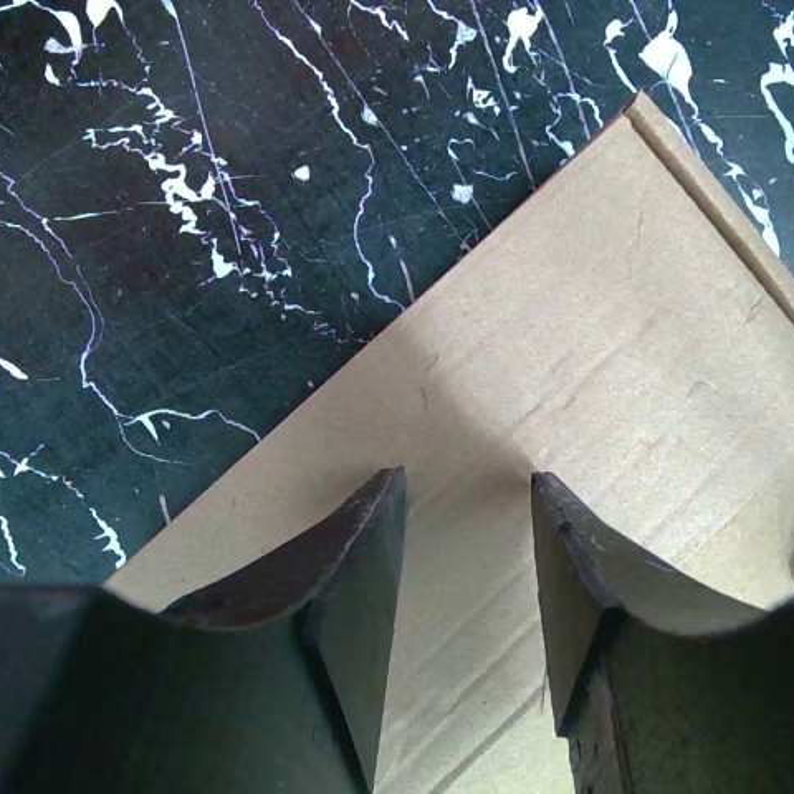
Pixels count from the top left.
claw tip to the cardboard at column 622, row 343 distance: 2.0 in.
